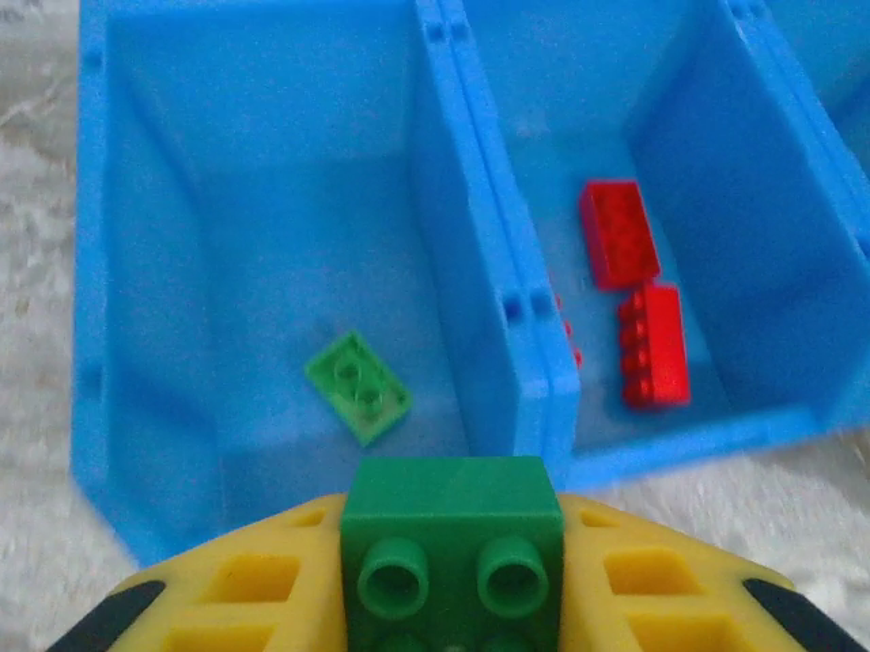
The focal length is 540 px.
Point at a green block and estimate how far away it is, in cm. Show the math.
Position in the image: (451, 539)
Opposite edges: (341, 554), (562, 554)
Span in pixels = 562 - 341 = 221 px
Actual span ~ 3.0 cm
Depth = focal length * actual span / span in pixels = 540 * 3.0 / 221 = 7.3 cm
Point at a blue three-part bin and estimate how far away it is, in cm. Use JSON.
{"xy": [309, 173], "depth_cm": 32.6}
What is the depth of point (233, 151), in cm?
30.5
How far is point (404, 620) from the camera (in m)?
0.073
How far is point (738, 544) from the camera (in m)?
0.279
